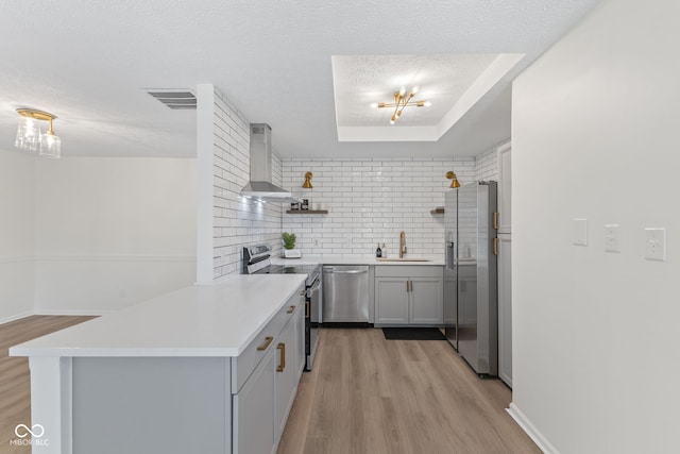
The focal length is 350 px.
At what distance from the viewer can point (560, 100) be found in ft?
6.52

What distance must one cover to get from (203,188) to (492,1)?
6.90 ft

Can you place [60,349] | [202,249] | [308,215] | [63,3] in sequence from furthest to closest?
[308,215]
[202,249]
[63,3]
[60,349]

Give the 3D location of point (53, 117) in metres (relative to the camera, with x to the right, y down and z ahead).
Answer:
(-2.79, -1.07, 3.43)

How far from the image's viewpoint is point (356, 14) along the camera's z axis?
1725 millimetres

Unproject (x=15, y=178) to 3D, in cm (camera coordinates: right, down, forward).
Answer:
(-471, -71, 511)

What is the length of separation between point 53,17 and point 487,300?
354 centimetres

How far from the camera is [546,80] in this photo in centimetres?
213

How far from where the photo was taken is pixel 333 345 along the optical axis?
4043 millimetres

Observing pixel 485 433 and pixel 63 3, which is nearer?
pixel 63 3

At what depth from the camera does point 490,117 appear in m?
3.37

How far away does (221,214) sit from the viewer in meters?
2.79

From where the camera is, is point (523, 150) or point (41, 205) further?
point (41, 205)

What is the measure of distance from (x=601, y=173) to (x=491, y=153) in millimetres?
3170

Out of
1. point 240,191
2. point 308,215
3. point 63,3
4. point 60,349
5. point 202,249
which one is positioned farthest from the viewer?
point 308,215

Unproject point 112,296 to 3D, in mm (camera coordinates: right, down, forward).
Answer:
(-3507, 1063, 5426)

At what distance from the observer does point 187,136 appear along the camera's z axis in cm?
418

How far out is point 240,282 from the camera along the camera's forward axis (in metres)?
2.72

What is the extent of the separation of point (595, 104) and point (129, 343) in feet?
7.49

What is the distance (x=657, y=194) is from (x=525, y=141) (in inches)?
44.0

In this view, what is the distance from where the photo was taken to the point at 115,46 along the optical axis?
6.73 feet

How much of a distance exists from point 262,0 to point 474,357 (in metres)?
3.24

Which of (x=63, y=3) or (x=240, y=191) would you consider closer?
(x=63, y=3)
